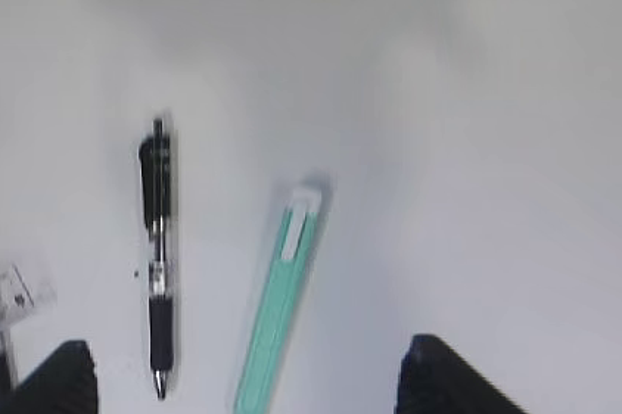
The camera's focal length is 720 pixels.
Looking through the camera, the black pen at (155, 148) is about 35.8 centimeters away.
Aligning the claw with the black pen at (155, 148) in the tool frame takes 3.8 centimeters to the left and 4.8 centimeters down.
